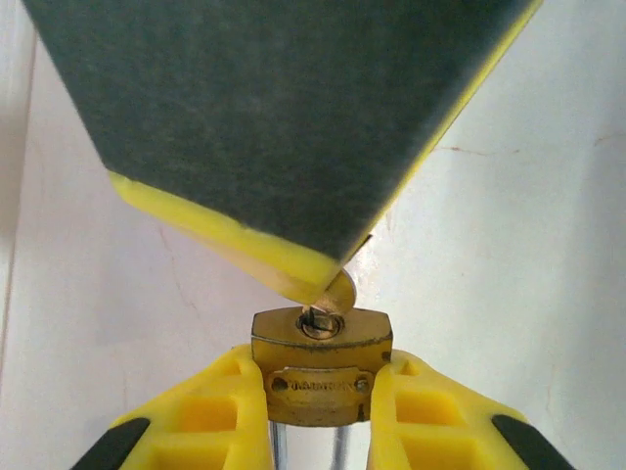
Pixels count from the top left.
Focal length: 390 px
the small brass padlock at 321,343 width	26 mm
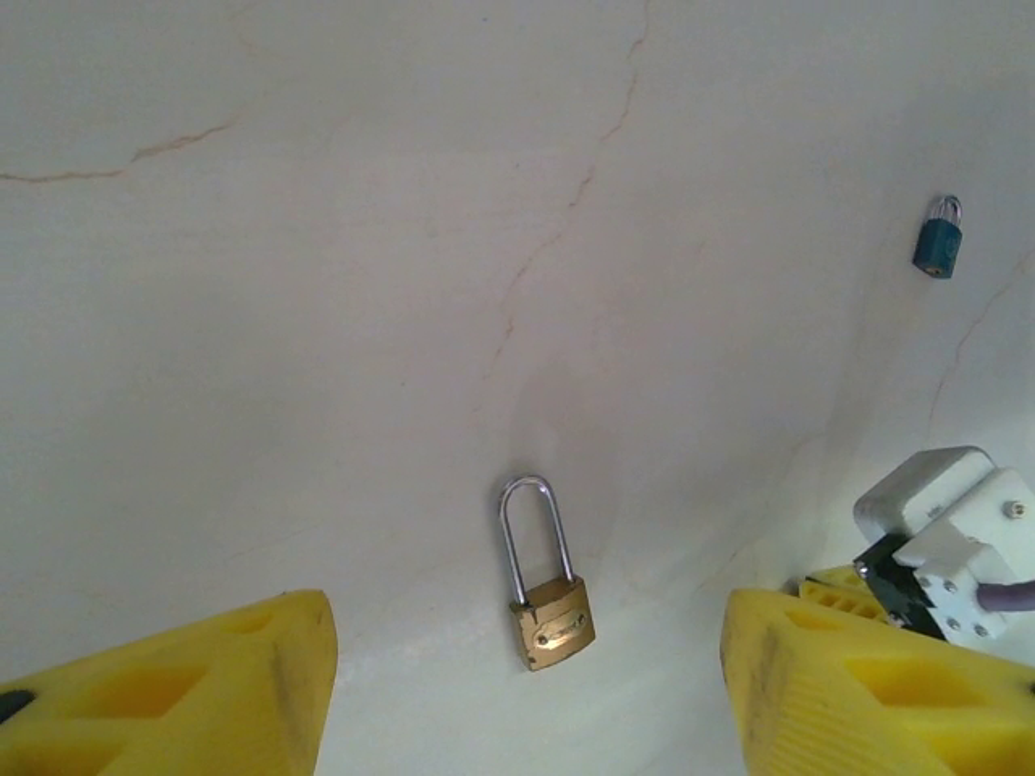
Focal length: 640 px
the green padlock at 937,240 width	23 mm
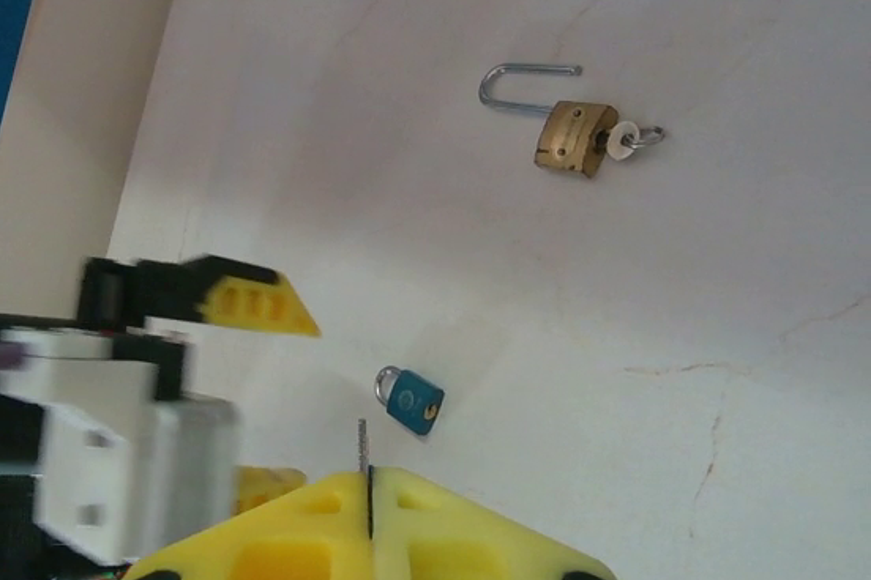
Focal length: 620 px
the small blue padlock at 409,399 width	25 mm
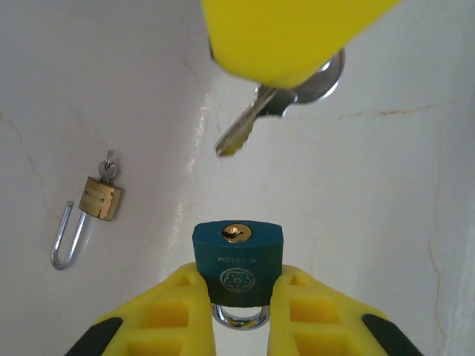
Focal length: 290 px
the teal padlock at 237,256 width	23 mm
